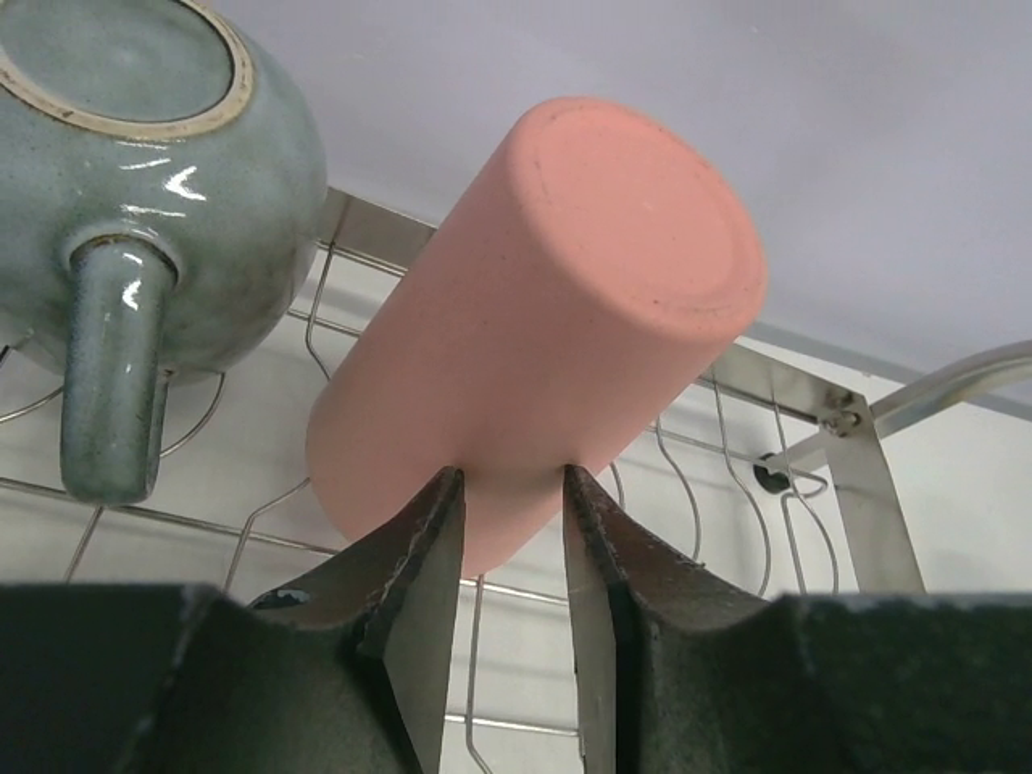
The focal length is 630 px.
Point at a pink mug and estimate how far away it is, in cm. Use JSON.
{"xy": [592, 270], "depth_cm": 10.4}
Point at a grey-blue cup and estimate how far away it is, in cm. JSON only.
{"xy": [163, 160], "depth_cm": 12.6}
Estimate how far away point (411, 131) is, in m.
0.310
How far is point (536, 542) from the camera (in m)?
0.280
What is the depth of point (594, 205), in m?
0.112
